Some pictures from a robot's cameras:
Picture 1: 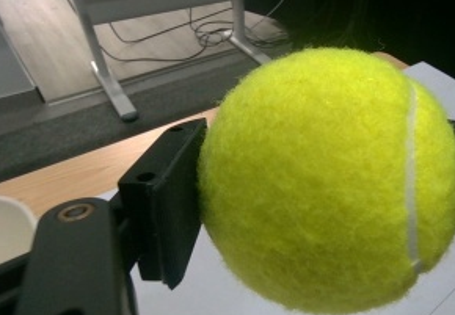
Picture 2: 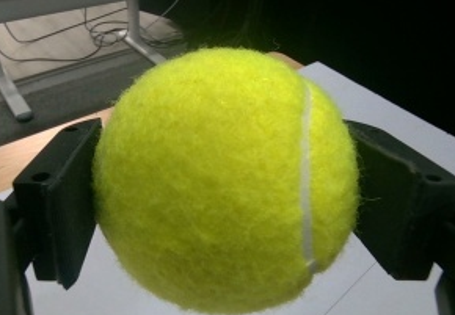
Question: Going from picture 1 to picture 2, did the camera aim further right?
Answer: yes

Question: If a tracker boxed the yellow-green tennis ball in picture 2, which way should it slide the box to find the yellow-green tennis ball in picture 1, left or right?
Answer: right

